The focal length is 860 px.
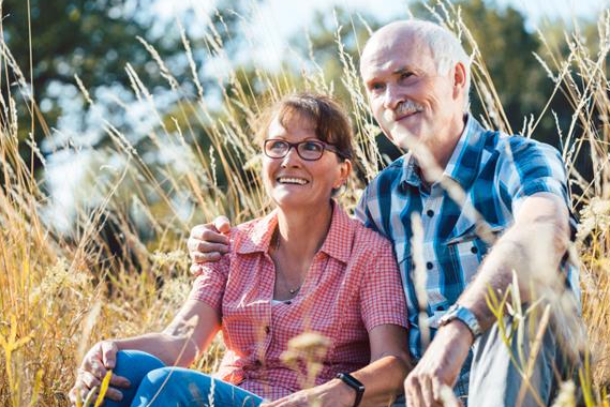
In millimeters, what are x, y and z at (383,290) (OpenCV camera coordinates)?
(210, 234, 2316)

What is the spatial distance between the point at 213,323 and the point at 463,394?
738mm

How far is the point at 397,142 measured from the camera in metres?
2.52

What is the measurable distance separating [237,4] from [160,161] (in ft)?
14.1

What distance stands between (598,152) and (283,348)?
1477mm

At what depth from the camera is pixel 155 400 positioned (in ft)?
6.60

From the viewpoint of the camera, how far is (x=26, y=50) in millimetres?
16854

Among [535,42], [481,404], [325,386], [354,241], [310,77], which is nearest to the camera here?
[481,404]

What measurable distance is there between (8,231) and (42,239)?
13cm

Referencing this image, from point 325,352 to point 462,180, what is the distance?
1.99 ft

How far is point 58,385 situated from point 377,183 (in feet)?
3.73

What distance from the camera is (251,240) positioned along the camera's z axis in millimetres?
2565

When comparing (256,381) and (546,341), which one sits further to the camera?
(256,381)

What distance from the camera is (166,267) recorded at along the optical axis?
12.2 feet

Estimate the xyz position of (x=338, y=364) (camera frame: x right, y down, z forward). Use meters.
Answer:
(0.09, 0.44, 2.35)

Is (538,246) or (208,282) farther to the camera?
(208,282)

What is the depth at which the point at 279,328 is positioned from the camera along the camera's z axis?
2379 millimetres

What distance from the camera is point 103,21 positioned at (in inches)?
698

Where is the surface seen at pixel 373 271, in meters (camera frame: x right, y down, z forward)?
(0.19, 0.19, 2.38)

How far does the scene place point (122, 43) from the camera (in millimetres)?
17357

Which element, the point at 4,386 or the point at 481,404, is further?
the point at 4,386

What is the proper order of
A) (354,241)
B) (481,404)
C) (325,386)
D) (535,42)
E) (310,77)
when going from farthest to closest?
1. (535,42)
2. (310,77)
3. (354,241)
4. (325,386)
5. (481,404)

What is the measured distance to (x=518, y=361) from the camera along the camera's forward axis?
162 cm
